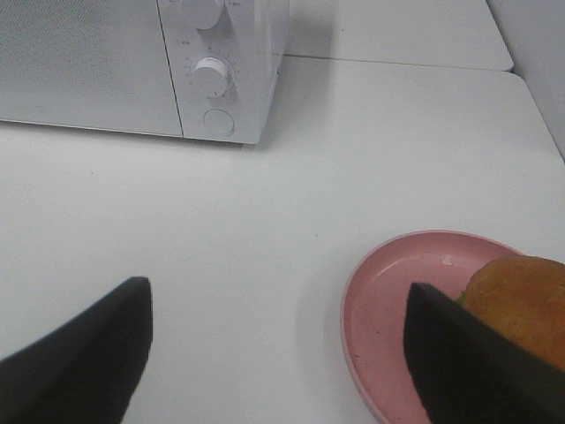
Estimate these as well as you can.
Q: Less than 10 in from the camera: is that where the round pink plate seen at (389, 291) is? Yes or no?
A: no
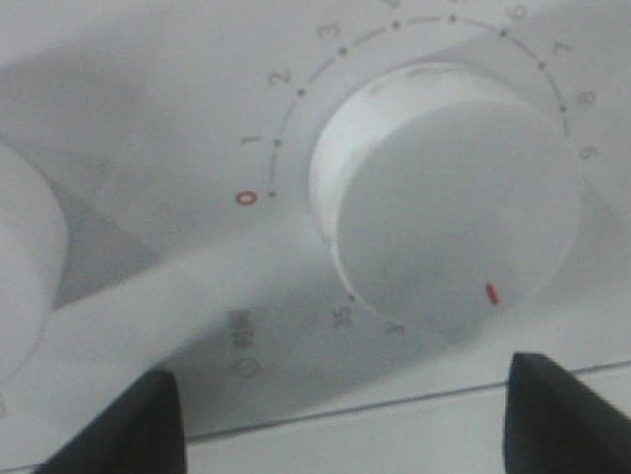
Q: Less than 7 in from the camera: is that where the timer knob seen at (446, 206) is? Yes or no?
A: yes
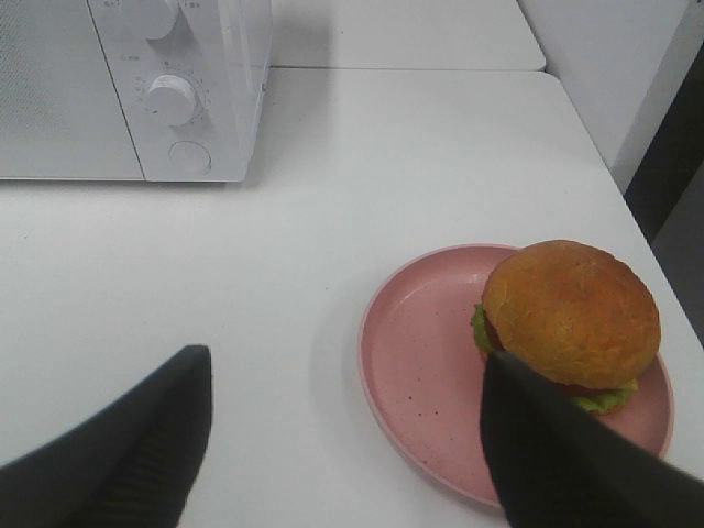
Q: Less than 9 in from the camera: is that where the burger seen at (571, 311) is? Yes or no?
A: no
